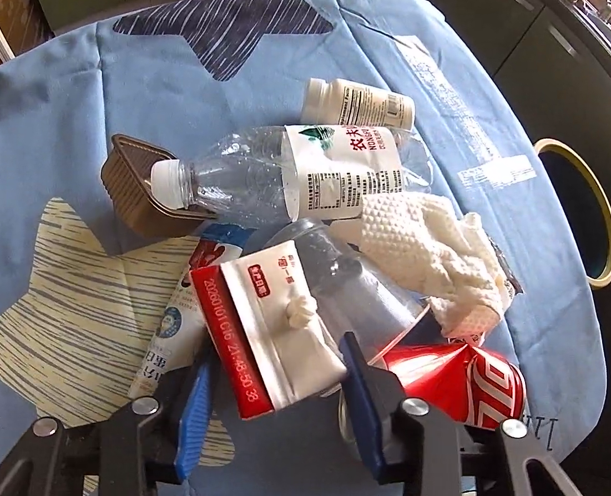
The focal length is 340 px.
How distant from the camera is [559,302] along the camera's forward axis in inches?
10.39

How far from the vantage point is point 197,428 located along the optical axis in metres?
0.079

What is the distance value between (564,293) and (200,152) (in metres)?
0.361

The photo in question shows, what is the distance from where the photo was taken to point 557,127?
0.641 metres

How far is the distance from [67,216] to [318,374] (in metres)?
0.223

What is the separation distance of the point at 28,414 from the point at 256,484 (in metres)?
0.171

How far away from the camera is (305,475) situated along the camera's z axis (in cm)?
18.7

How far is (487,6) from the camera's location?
2.128 ft

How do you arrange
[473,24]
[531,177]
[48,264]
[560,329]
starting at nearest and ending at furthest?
[48,264], [560,329], [531,177], [473,24]

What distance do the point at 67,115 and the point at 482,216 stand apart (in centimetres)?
38.4

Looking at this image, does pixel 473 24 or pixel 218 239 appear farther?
pixel 473 24

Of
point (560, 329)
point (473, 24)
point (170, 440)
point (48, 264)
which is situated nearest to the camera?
point (170, 440)

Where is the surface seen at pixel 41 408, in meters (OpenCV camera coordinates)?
(-0.183, 0.112, 0.165)

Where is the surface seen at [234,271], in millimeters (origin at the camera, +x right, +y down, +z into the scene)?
(-23, 8, 111)

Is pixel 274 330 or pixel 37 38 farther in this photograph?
pixel 37 38

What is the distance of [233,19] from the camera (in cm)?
29.1

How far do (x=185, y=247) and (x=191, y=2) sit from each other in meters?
0.270

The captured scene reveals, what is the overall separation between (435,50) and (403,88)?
3.96 inches

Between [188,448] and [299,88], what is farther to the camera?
[299,88]

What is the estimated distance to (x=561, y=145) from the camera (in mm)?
415

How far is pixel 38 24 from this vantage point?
3.100 feet

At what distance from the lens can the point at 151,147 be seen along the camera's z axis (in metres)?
0.205

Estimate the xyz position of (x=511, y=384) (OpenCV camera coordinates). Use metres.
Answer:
(0.127, 0.080, 0.167)
